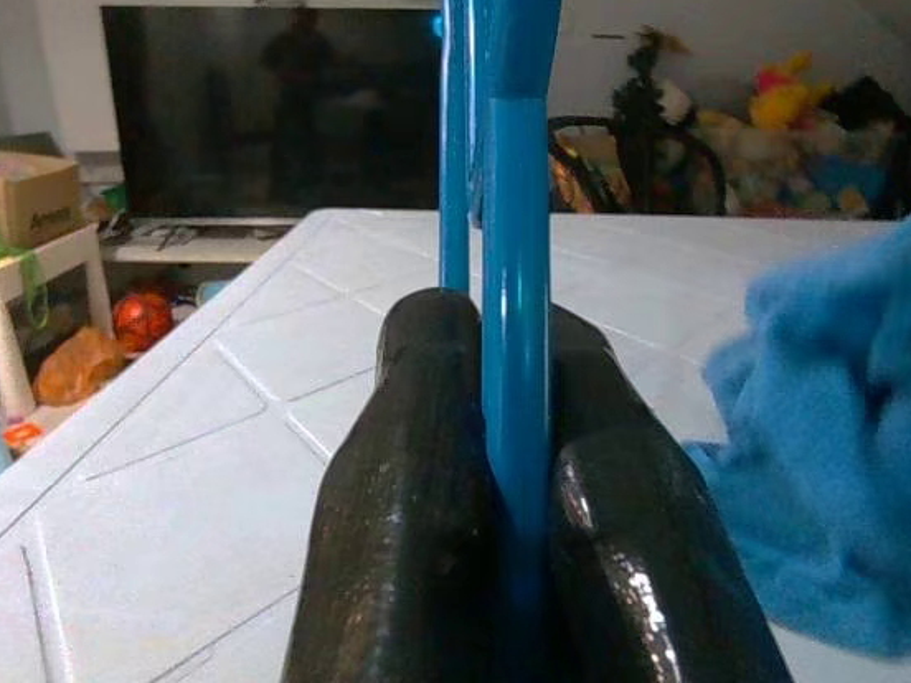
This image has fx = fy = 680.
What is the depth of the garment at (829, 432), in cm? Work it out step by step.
True size ~ 13.1 cm
Edges: (829, 254), (829, 640)
Apparent size = 640 - 254 = 386 px
Distance = focal length * true size / apparent size = 680 * 13.1 / 386 = 23.1 cm
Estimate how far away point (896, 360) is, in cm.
22.5
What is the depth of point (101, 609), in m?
0.22
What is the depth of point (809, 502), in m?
0.22
